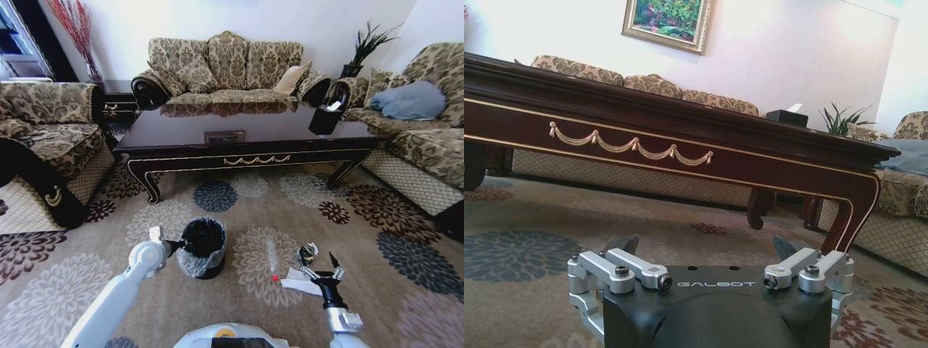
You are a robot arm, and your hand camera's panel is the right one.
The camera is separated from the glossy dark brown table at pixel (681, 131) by 0.8 metres.
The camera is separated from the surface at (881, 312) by 0.8 metres.
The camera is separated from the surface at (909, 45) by 3.0 metres.
